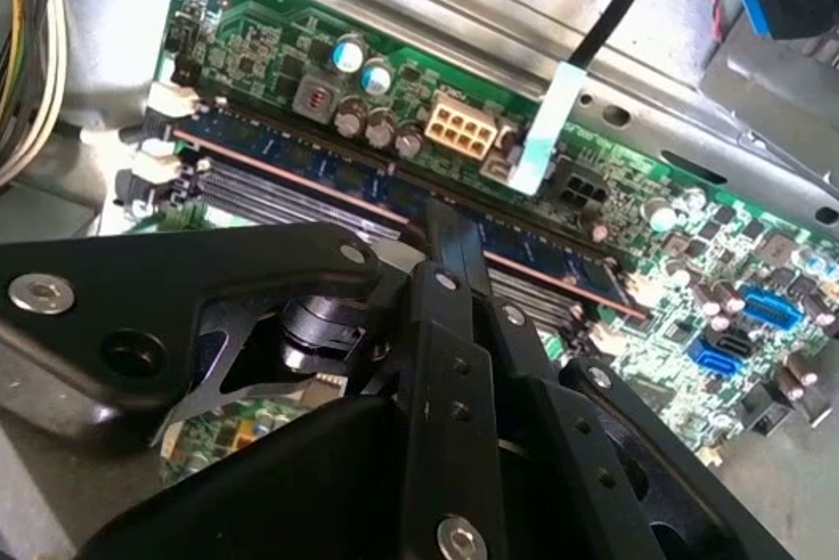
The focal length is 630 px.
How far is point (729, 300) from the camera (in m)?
0.20
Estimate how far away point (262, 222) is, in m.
0.20
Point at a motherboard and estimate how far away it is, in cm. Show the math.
Position in the image: (640, 265)
Edges: (160, 61), (816, 370)
Apparent size = √((816 − 160)² + (370 − 61)²) = 725 px
Physical size ≈ 24.1 cm
Distance from the camera = focal length × physical size / apparent size = 630 × 24.1 / 725 = 20.9 cm
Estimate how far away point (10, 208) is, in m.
0.19
